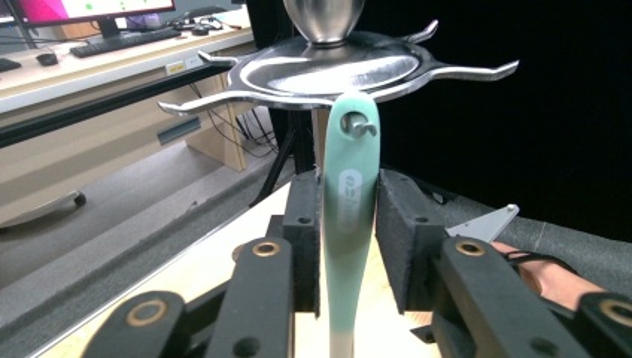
How far is the mint green utensil at 348,217 away from the spot at 228,249? In centimeters, please. Answer: Approximately 51 cm.
How far off is the mint green utensil at 348,217 from whoever took this picture? In centimeters, please. Answer: Its depth is about 12 cm.
Which is nearer in depth, the spot at 94,193 or the spot at 586,149? Answer: That's the spot at 586,149.
How far would I have to move to get from the spot at 58,200 to the spot at 94,193 in a straight line? In centimeters, please. Answer: It comes to 22 cm.
in the picture how much farther away the spot at 60,291 is than the spot at 468,33
In centimeters, please. Answer: By about 21 cm.
How much further away from here is the spot at 418,106 than the spot at 228,249? In centimeters, please. Answer: Around 77 cm deeper.
